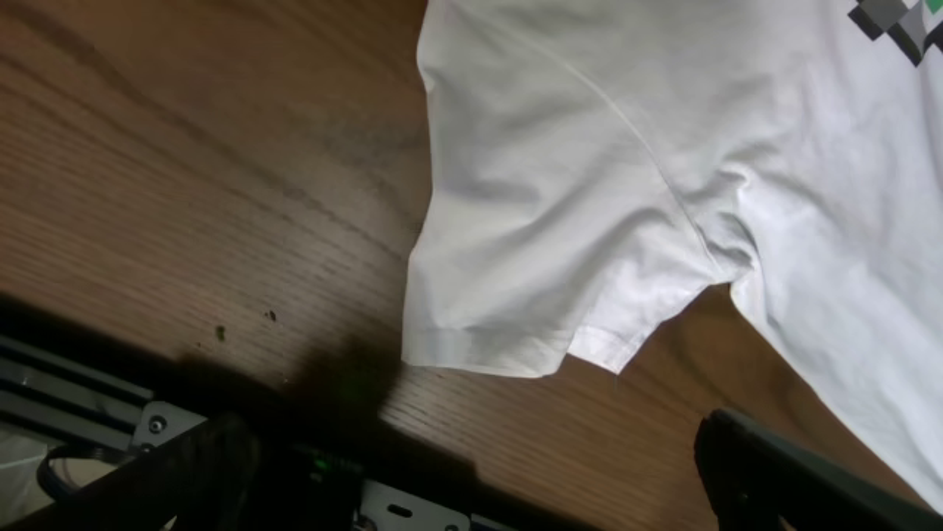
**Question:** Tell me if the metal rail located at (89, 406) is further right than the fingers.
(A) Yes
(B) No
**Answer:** B

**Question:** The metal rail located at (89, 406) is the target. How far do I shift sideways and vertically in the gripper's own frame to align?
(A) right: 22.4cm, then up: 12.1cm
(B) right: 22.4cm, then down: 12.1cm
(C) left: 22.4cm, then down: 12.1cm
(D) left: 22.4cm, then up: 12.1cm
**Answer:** C

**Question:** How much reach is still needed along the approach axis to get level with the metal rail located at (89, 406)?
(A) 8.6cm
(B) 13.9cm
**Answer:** B

